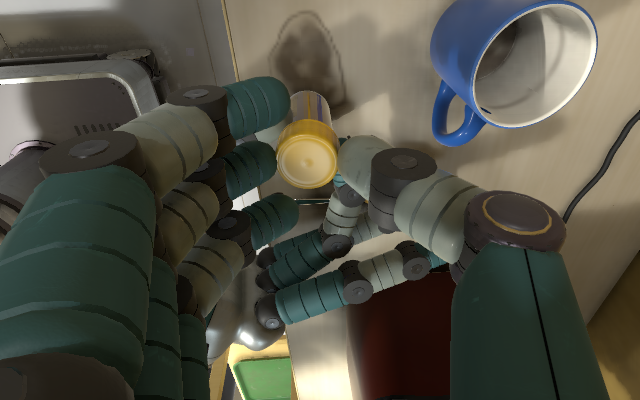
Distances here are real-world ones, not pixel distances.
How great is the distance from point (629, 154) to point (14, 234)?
20.01 inches

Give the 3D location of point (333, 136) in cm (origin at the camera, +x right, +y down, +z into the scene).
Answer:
(0.8, -3.7, 20.0)

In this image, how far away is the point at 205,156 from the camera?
142 millimetres

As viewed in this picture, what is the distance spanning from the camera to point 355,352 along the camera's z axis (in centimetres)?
42.9

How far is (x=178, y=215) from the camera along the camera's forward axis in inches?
5.76

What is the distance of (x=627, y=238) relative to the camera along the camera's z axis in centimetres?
45.4

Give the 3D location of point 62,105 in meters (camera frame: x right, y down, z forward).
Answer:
(-0.663, -0.243, 0.884)

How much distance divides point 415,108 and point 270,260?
0.21 metres

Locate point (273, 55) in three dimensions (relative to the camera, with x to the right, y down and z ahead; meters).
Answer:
(-0.040, -0.125, 0.297)

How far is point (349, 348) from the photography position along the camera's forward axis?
472mm

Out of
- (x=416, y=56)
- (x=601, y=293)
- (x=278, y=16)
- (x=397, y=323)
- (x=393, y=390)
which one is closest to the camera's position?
(x=278, y=16)

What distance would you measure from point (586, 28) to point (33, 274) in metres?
0.29

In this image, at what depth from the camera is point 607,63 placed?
0.32m

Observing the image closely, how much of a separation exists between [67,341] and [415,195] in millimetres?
128

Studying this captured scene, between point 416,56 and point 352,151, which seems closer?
point 352,151

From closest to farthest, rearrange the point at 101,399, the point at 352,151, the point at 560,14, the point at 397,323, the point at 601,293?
the point at 101,399 < the point at 352,151 < the point at 560,14 < the point at 397,323 < the point at 601,293

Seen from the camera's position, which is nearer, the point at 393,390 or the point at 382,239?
the point at 393,390

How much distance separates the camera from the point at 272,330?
304 mm

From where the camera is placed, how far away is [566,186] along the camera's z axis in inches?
15.65

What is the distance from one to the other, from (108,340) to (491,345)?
8.9cm

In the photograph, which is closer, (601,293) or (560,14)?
(560,14)

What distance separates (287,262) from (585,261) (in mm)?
427

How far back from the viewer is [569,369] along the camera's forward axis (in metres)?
0.08
